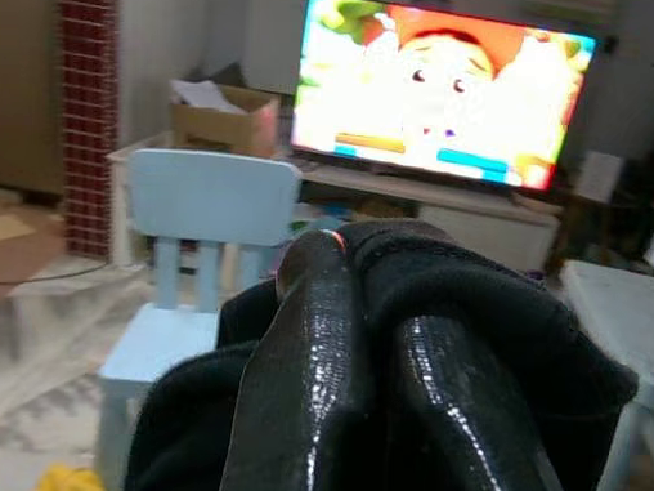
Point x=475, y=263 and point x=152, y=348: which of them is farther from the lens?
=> That would be point x=152, y=348.
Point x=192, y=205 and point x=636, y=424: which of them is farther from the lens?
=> That would be point x=192, y=205.
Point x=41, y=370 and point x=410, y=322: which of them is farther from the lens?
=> That would be point x=41, y=370.
